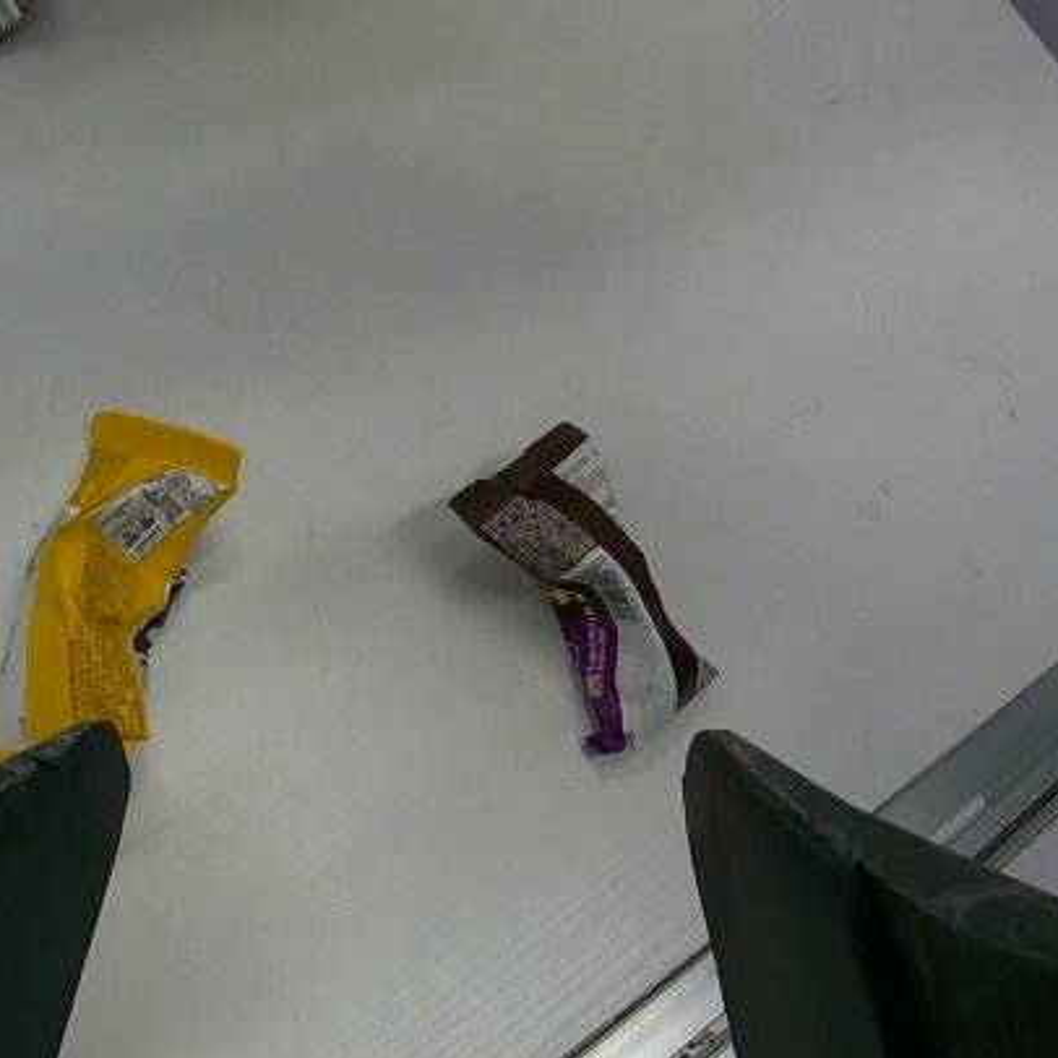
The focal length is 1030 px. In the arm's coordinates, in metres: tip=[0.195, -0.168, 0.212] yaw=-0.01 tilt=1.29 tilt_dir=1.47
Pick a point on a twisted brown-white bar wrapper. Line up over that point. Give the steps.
Twisted brown-white bar wrapper: pixel (582, 626)
Spot straight below the gripper: (233, 916)
Gap right in the image ≈ 0.118 m
Gap up in the image ≈ 0.108 m
Image right, in the arm's axes = (cos(yaw), sin(yaw)) = (cos(-0.01), sin(-0.01)) = (1.000, -0.010)
Image up, in the arm's axes = (-sin(yaw), cos(yaw)) = (0.010, 1.000)
Move = gap right × image right + gap up × image up = 0.118 × (1.000, -0.010) + 0.108 × (0.010, 1.000) = (0.119, 0.107) m
New position = tip + move = (0.195, -0.168) + (0.119, 0.107) = (0.314, -0.061) m
Distance to move = √(0.119² + 0.107²) = 0.160 m
Lined up before moving (within 0.02 m)? 0.160 ≥ 0.02, so no
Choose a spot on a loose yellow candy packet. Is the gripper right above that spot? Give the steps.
Loose yellow candy packet: pixel (105, 613)
Spot straight below the gripper: (233, 916)
Gap right in the image ≈ -0.050 m
Gap up in the image ≈ 0.087 m
Image right, in the arm's axes = (cos(yaw), sin(yaw)) = (cos(-0.01), sin(-0.01)) = (1.000, -0.010)
Image up, in the arm's axes = (-sin(yaw), cos(yaw)) = (0.010, 1.000)
Move = gap right × image right + gap up × image up = -0.050 × (1.000, -0.010) + 0.087 × (0.010, 1.000) = (-0.049, 0.087) m
New position = tip + move = (0.195, -0.168) + (-0.049, 0.087) = (0.146, -0.081) m
Distance to move = √((-0.049)² + 0.087²) = 0.100 m
Lined up (within 0.02 m)? 0.100 ≥ 0.02, so no
